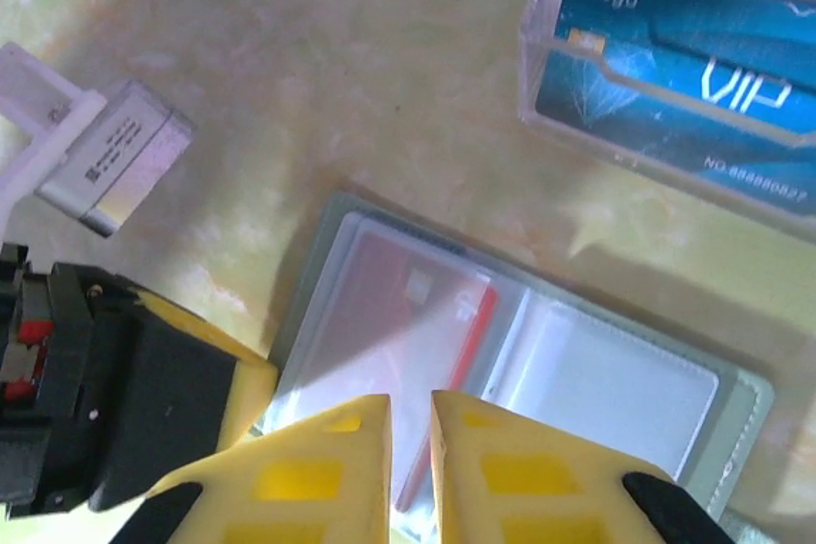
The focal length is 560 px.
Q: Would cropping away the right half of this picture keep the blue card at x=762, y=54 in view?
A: No.
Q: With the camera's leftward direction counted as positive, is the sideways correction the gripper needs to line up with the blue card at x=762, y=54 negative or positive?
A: Negative.
